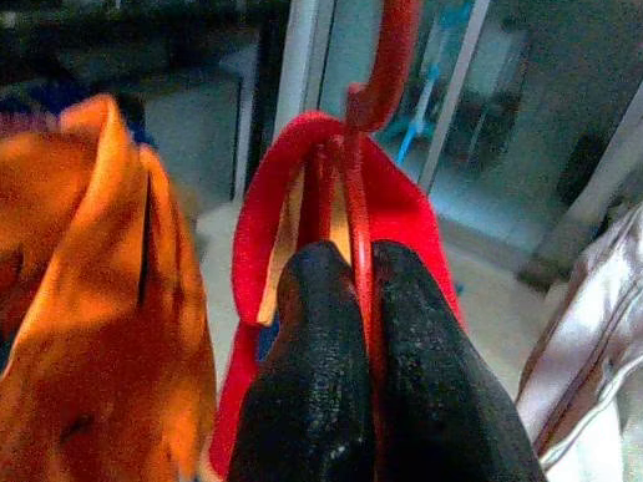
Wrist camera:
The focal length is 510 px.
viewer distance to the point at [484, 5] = 125.7 centimetres
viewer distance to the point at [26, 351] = 25.3 centimetres
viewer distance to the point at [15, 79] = 97.8 centimetres
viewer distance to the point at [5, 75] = 96.3 centimetres
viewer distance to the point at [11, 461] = 26.1 centimetres
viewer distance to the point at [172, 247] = 36.6 centimetres
